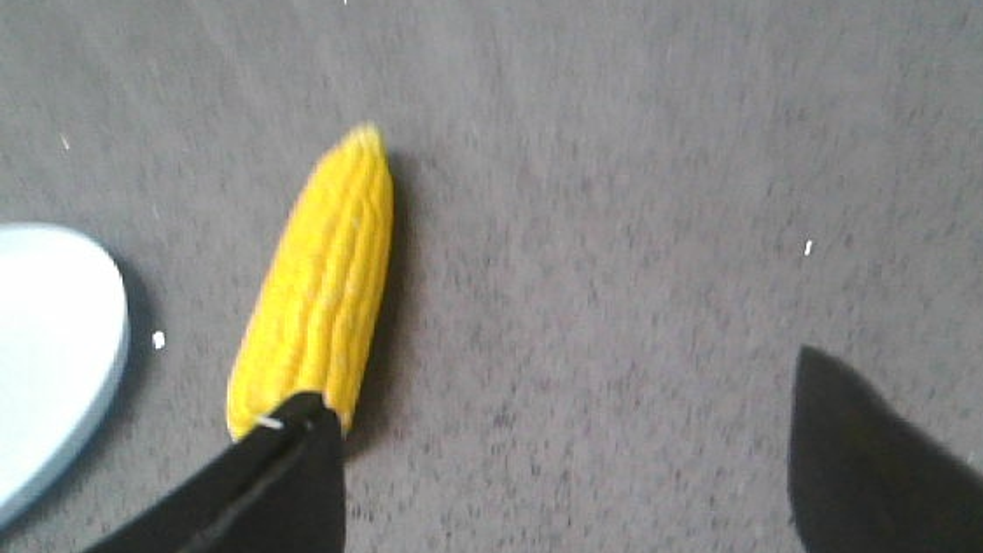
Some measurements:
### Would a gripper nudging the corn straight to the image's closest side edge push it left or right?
left

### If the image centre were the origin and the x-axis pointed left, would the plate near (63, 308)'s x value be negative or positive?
positive

